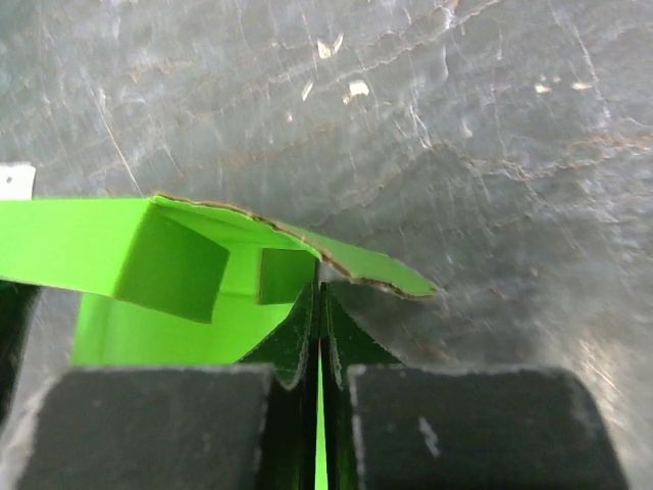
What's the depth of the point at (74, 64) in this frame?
24.4 cm.

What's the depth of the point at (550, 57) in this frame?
12.6 cm.

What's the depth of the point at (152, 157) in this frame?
20.6 cm.

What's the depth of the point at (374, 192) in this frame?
14.9 cm.

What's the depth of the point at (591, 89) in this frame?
12.0 cm.

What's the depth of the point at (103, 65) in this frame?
23.0 cm.

